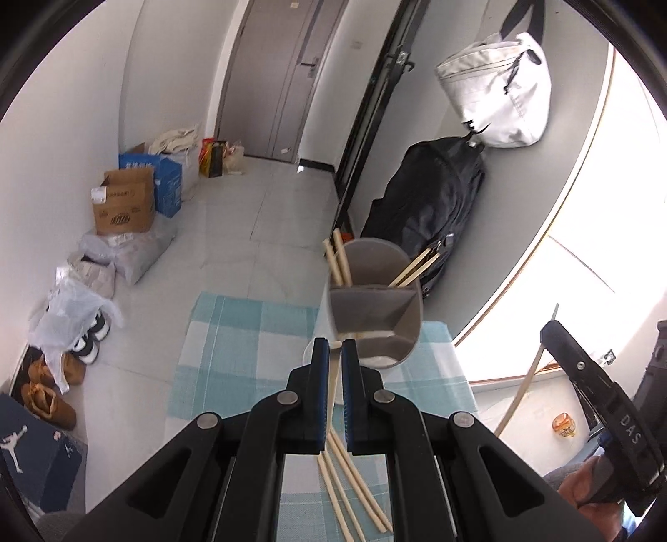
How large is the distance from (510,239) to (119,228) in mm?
1269

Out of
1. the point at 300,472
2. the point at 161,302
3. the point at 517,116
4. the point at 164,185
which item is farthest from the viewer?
the point at 164,185

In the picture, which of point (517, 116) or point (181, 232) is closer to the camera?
point (517, 116)

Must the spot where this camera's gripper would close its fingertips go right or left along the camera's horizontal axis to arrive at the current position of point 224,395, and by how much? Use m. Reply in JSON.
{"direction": "left", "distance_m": 0.128}

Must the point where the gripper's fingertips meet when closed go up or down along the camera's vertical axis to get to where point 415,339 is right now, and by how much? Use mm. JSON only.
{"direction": "down", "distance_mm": 25}

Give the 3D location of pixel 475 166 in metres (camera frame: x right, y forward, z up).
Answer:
(0.311, 0.454, 0.259)

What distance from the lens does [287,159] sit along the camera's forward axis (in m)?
2.28

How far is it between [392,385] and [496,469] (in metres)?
0.32

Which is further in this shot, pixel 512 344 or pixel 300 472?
pixel 512 344

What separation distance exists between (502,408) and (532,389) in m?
0.39

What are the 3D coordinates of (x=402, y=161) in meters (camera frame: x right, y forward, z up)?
(0.179, 0.588, 0.315)

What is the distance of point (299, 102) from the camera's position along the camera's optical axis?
1887 mm

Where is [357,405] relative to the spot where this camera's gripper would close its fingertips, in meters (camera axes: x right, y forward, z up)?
(0.008, -0.052, -0.005)

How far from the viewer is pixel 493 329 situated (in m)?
0.53

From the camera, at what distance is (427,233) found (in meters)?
0.51

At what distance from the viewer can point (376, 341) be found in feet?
0.85

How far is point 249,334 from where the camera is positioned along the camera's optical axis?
344 mm

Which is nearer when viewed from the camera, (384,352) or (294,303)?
(384,352)

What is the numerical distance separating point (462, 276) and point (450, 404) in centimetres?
31.1

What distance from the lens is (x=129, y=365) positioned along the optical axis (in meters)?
0.58

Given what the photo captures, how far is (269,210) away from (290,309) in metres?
1.22

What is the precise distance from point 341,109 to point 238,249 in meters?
1.73

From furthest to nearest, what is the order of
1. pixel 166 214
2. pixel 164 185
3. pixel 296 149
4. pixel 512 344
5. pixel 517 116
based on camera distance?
1. pixel 296 149
2. pixel 166 214
3. pixel 164 185
4. pixel 512 344
5. pixel 517 116

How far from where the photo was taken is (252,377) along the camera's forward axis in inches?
11.71

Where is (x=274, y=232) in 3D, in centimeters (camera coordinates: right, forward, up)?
(-30.7, 131.5, 27.8)

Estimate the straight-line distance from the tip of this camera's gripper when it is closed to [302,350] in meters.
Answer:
0.23

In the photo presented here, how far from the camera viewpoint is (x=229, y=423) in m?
0.07
